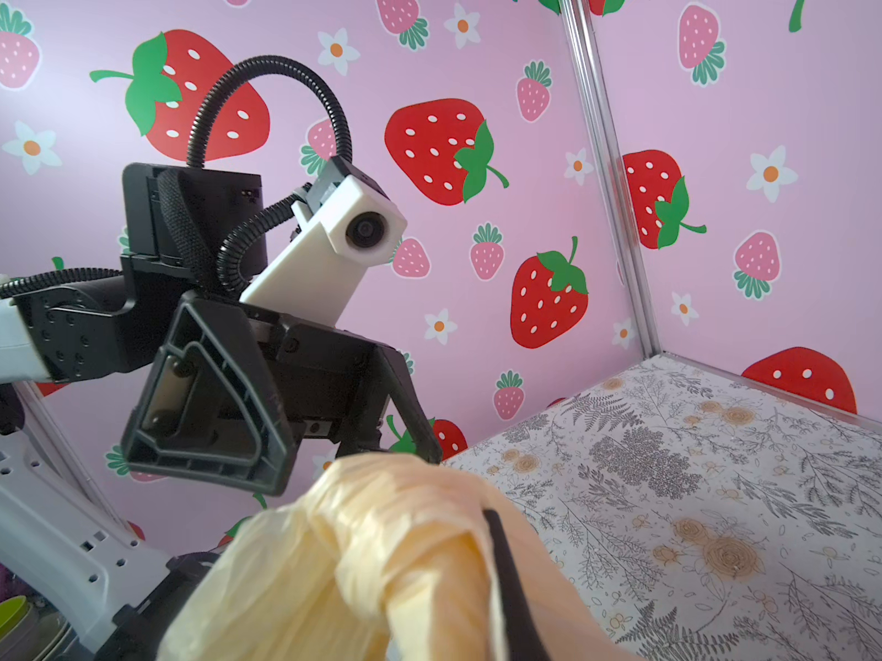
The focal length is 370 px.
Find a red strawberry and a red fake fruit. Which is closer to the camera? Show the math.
Red strawberry: at (178, 65), depth ≈ 53.5 cm
Red fake fruit: at (436, 136), depth ≈ 64.6 cm
Comparison: 53.5 < 64.6
Answer: red strawberry
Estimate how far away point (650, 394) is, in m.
0.634
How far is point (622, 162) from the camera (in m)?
0.710
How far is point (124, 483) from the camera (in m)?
0.609
